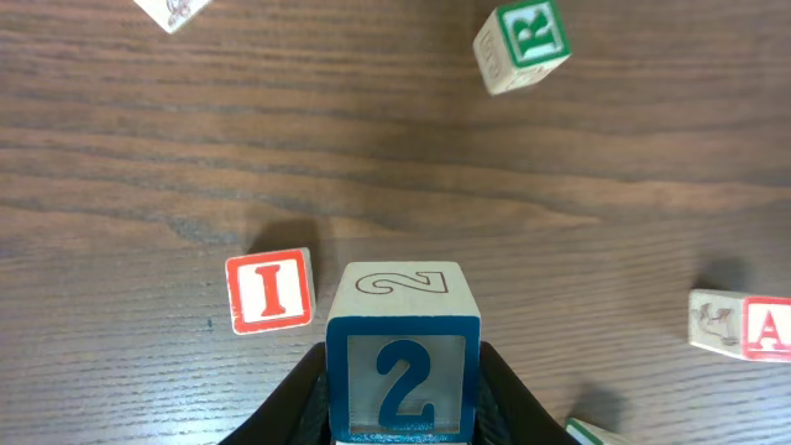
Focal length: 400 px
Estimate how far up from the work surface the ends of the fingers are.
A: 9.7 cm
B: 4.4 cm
A: 9.7 cm
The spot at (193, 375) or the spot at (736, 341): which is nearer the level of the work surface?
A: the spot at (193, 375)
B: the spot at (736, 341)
A: the spot at (193, 375)
